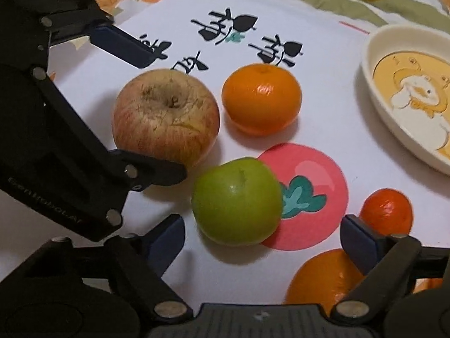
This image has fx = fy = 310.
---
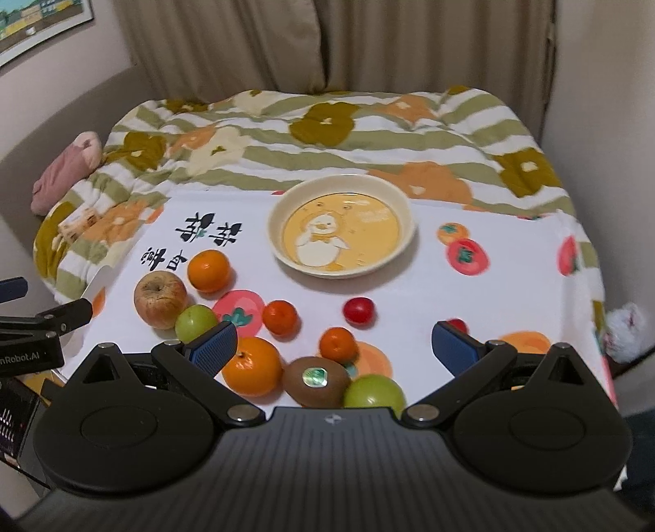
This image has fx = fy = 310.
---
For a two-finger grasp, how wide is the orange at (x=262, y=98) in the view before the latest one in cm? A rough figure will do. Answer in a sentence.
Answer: The orange at (x=262, y=98) in the view before the latest one is approximately 6 cm in width.
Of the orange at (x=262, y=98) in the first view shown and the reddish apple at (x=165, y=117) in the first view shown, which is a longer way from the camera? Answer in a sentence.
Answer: Of the pair the orange at (x=262, y=98) in the first view shown and the reddish apple at (x=165, y=117) in the first view shown, the one farther out is the orange.
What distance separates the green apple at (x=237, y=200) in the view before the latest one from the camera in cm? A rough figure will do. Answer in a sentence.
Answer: From the look of it, the green apple at (x=237, y=200) in the view before the latest one is 16 cm from the camera.
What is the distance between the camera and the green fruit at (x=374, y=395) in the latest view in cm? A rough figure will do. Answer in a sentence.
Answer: From where the picture was taken, the green fruit at (x=374, y=395) in the latest view is about 23 cm away.
